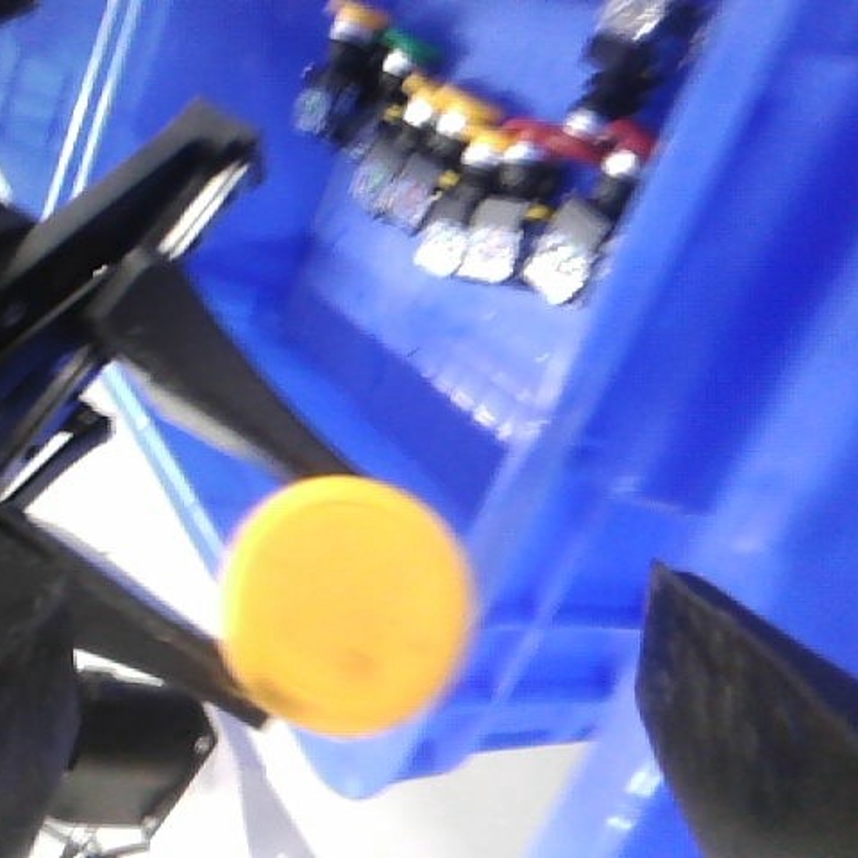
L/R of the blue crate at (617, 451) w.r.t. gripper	right
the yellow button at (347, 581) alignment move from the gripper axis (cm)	left 0.1 / up 0.9
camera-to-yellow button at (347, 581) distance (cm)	11.6
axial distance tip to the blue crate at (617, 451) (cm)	8.3
